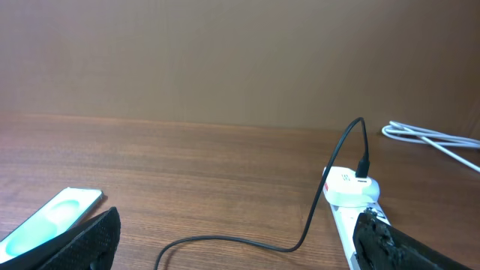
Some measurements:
The distance between the camera and the phone comes out to 34.3 centimeters.
The side-to-side move that centers the gripper on the phone is 24.3 centimeters left.
